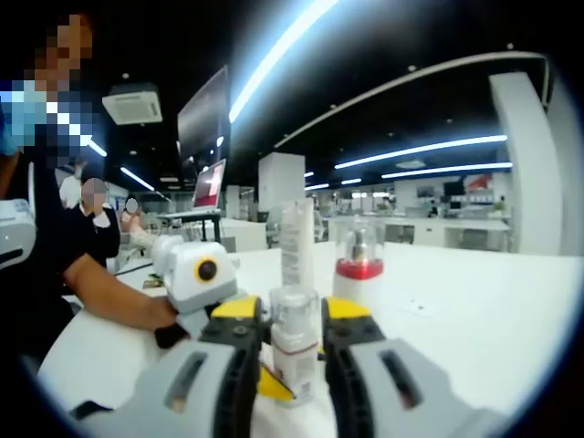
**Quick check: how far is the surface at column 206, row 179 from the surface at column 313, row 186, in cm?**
511 cm

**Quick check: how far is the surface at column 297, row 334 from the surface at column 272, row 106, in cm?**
348 cm

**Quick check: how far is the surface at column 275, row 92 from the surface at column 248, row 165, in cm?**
340 cm

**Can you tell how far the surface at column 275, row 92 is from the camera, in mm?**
2537 mm

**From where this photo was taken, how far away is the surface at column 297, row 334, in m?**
0.11 m

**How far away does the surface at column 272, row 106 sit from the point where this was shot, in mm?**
2942 mm

